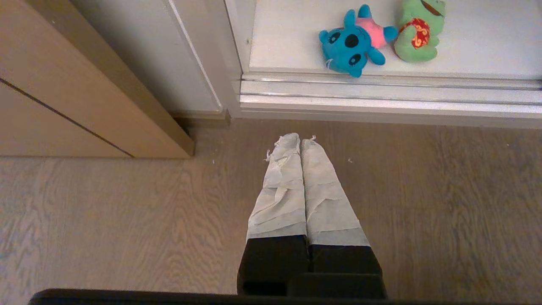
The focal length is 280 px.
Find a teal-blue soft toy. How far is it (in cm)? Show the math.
Pixel: (352, 42)
Endpoints: (327, 66), (381, 26)
Size in the image = sqrt((381 - 327)**2 + (66 - 26)**2) = 67 px
Real size ~ 17.0 cm
Depth = focal length * real size / size in the image = 280 * 17.0 / 67 = 71.0 cm
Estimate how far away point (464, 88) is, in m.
0.709
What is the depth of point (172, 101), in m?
0.669
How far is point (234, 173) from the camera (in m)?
0.736
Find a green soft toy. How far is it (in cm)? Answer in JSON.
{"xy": [418, 43], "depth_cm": 67.2}
